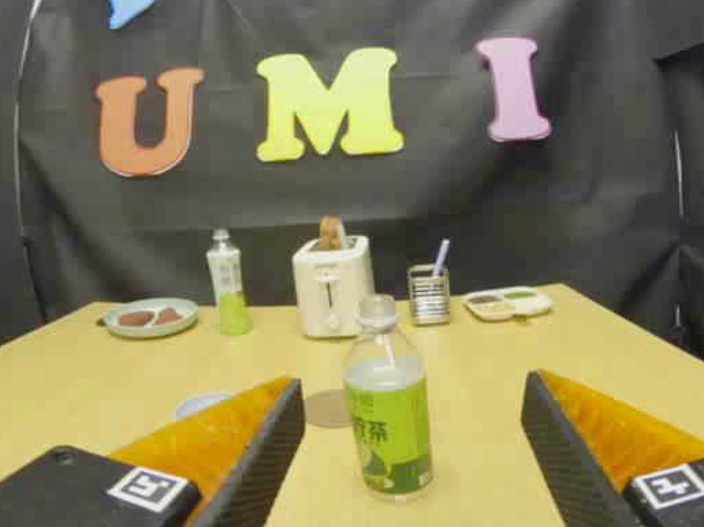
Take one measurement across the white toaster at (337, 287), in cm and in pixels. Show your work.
True size ≈ 13.0 cm
Edge pixels: (296, 292), (374, 284)
Size in the image = √((374 − 296)² + (292 − 284)²) = 78 px
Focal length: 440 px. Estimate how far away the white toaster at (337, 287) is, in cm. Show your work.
Distance = focal length × true size / size in the image = 440 × 13.0 / 78 = 73.3 cm
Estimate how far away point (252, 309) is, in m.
0.880
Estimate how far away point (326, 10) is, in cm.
101.5
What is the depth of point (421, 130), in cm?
101.9
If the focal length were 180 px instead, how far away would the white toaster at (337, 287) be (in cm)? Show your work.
Distance = focal length × true size / size in the image = 180 × 13.0 / 78 = 30.0 cm
